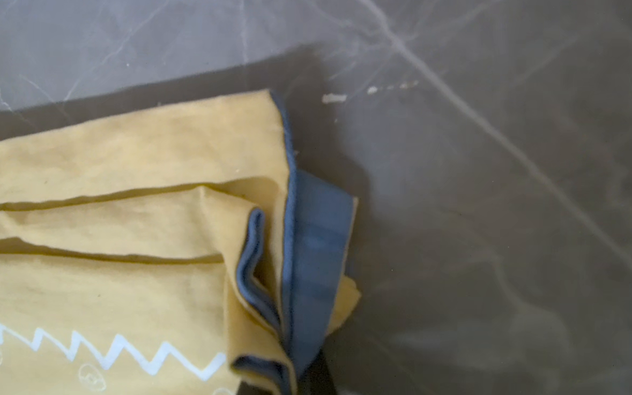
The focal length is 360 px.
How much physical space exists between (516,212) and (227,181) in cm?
6.5

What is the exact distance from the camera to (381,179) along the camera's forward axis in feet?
0.293

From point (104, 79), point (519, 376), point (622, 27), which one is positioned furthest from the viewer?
point (104, 79)

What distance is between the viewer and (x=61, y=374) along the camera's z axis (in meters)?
0.123

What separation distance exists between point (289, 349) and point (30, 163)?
0.341 ft

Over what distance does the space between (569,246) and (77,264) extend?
0.129 meters

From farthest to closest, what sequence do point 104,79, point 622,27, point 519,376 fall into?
1. point 104,79
2. point 519,376
3. point 622,27

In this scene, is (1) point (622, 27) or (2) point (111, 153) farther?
(2) point (111, 153)

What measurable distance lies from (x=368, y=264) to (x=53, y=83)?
5.05 inches

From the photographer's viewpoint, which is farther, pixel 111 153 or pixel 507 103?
pixel 111 153

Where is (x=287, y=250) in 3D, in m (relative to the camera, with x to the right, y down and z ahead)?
(-0.007, 0.011, 0.086)

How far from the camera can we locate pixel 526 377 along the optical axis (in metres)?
0.088

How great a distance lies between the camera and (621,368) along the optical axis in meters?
0.081

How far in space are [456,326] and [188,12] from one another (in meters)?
0.104

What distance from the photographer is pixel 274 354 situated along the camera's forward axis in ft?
0.262

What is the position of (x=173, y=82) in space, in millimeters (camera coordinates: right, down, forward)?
(-43, -33, 103)

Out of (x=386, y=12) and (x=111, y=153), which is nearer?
(x=386, y=12)

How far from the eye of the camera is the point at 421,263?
3.57 inches

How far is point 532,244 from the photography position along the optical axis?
8.1cm

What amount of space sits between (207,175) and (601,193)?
84 mm

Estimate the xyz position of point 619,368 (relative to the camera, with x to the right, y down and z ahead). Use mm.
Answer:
(59, 30, 81)

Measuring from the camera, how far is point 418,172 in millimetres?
86

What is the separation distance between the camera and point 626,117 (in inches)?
2.79
